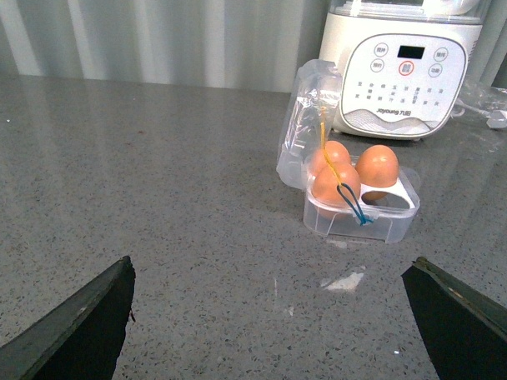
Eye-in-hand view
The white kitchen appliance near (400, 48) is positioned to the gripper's right.
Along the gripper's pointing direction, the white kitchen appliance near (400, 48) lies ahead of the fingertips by 39 centimeters.
